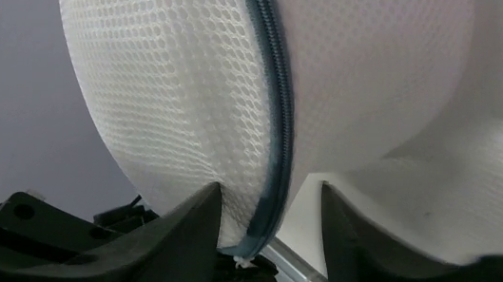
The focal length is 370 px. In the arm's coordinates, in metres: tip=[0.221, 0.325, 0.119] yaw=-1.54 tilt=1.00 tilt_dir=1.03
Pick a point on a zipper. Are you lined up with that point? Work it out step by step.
Zipper: at (263, 224)
Where the gripper would land if lowered vertically: (428, 134)
Error right in the picture ≈ 0.013 m, ignoring height (the point only appears left of the landing spot because of the viewpoint)
Error up in the picture ≈ -0.004 m
Picture right, in the arm's axes = (cos(yaw), sin(yaw)) = (cos(-1.54), sin(-1.54)) = (0.031, -1.000)
Picture up, in the arm's axes = (-sin(yaw), cos(yaw)) = (1.000, 0.031)
Move = error right × picture right + error up × picture up = 0.013 × (0.031, -1.000) + (-0.004) × (1.000, 0.031) = (-0.004, -0.013) m
New position = tip + move = (0.221, 0.325) + (-0.004, -0.013) = (0.217, 0.312) m
Distance to move = √((-0.004)² + (-0.013)²) = 0.014 m
Lined up (within 0.02 m)? 0.014 < 0.02, so yes
